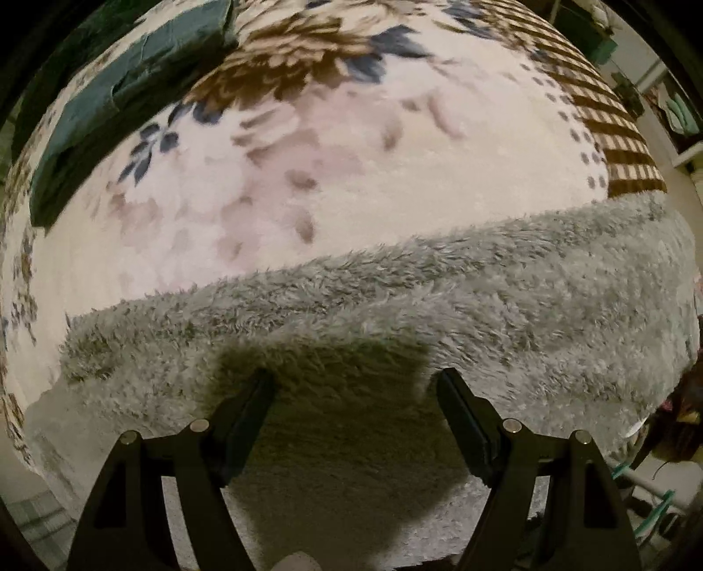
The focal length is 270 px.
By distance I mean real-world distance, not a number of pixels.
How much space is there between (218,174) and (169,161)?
0.067m

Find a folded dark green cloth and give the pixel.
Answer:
(122, 101)

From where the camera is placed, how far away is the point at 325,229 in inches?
6.17

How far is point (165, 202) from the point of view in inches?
6.90

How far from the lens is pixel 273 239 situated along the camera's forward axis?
160 millimetres

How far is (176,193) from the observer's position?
0.573 feet

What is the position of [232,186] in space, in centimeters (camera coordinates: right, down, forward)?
(-8.8, -7.9, 17.0)

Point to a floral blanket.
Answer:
(308, 154)

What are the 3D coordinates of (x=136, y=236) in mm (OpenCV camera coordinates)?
(-190, -51, 176)

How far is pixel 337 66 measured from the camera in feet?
0.564

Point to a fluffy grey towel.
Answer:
[396,317]

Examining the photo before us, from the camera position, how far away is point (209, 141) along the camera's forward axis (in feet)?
0.570

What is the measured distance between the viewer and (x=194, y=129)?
0.579 feet

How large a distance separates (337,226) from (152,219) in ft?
0.538

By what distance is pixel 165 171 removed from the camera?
0.177m

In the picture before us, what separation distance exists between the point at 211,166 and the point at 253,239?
82 mm
